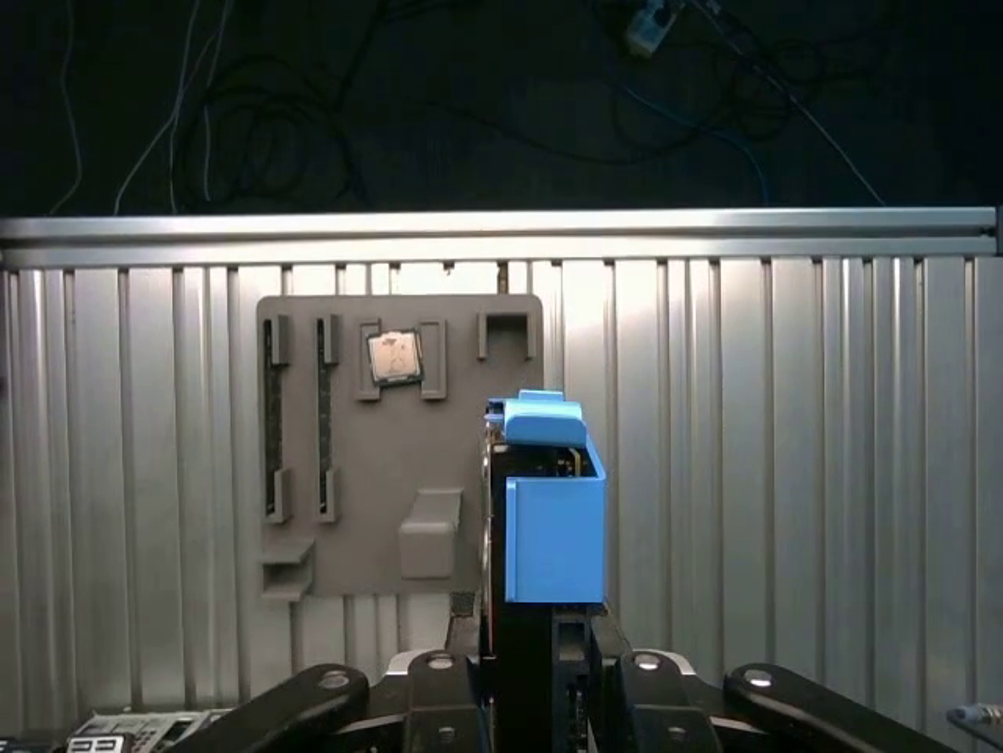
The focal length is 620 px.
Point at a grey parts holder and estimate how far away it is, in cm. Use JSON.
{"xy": [370, 466], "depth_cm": 45.2}
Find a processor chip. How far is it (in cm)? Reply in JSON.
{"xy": [395, 352], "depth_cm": 44.0}
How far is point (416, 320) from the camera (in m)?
0.45
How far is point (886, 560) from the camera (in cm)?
47.2
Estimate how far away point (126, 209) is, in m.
1.28
